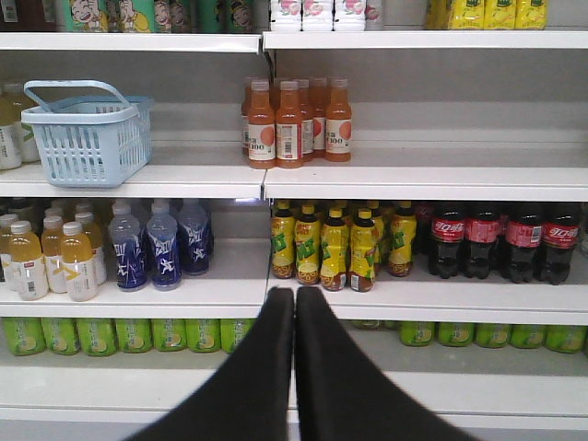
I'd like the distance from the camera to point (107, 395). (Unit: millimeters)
1185 mm

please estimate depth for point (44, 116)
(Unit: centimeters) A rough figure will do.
85 cm

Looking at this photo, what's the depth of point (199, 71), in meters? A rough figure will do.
1.09 m

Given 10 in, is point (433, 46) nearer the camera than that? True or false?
false

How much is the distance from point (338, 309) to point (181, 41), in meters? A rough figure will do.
0.61 m

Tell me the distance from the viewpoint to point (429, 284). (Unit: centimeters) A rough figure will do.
103 cm

